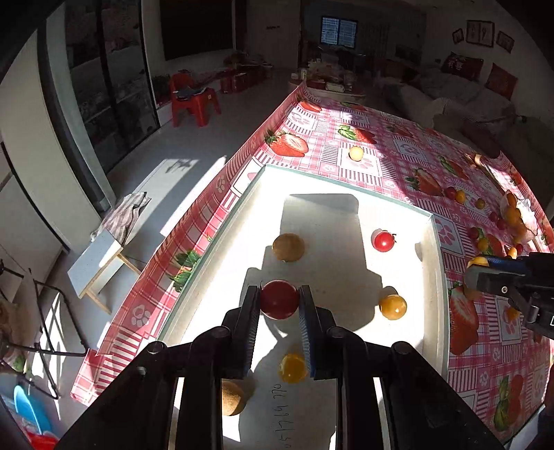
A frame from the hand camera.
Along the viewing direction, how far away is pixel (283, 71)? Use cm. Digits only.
351.1
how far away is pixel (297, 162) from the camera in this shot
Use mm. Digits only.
305
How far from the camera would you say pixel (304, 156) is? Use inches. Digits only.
12.5
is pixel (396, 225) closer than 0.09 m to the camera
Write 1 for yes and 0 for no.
0
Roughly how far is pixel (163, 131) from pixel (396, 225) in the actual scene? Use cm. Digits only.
212.4
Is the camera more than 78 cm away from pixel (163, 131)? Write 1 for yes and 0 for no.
1
